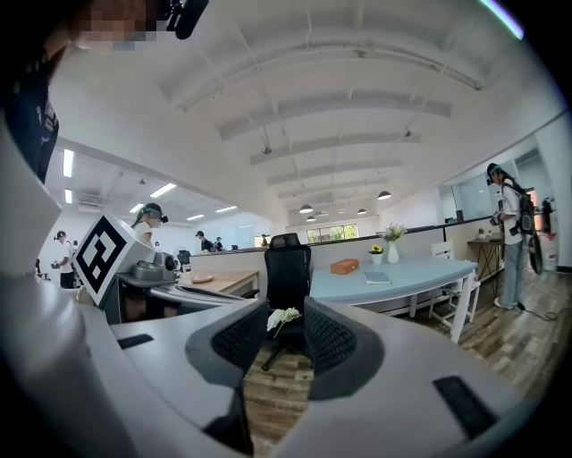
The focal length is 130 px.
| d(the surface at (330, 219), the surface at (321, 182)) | 2.18 metres. |
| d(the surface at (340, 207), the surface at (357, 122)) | 4.45 metres. |
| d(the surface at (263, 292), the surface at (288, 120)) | 3.21 metres. |
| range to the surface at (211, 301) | 0.10 metres. |
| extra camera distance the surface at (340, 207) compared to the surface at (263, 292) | 5.05 metres. |
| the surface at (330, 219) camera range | 6.66 metres. |
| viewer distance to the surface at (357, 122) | 2.47 metres. |
